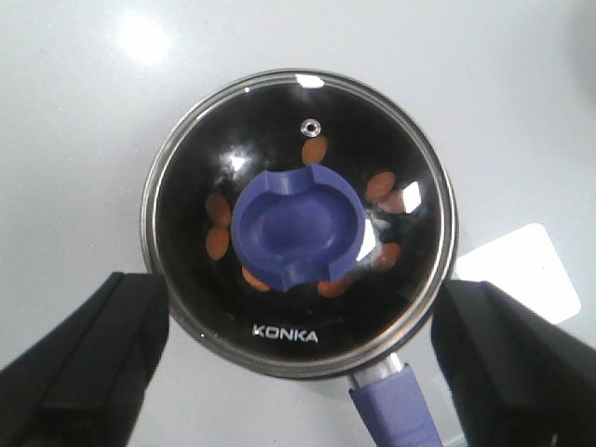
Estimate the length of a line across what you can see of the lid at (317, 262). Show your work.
Physical size ≈ 17.0 cm
Edge pixels: (230, 86), (367, 361)
Apparent size = √((367 - 230)² + (361 - 86)²) = 307 px
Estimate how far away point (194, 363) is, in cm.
34.5
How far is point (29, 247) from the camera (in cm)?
35.0
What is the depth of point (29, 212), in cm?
35.1
